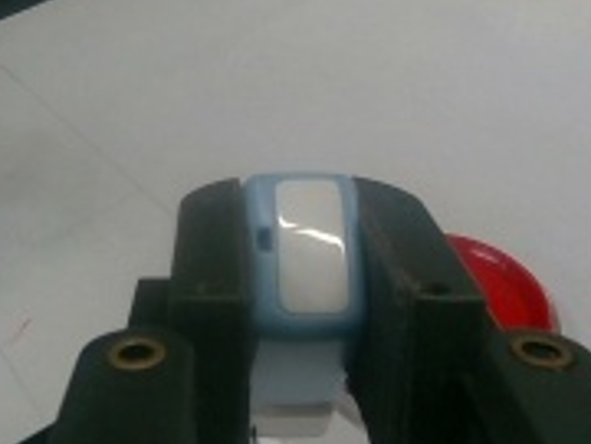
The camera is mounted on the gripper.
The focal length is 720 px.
Give me the range from the camera to point (x=106, y=271).
a: 29.5 cm
b: 61.3 cm
=> a
What distance separates point (x=421, y=126) from the camera?
a: 4.8 cm
b: 9.3 cm
c: 18.0 cm
d: 35.0 cm
=> d
Distance from camera: which is greater, point (x=438, y=208) or point (x=90, y=41)?
a: point (x=438, y=208)
b: point (x=90, y=41)
=> b
Can you tell if point (x=57, y=261) is more than 60 cm away from the camera?
a: Yes
b: No
=> b
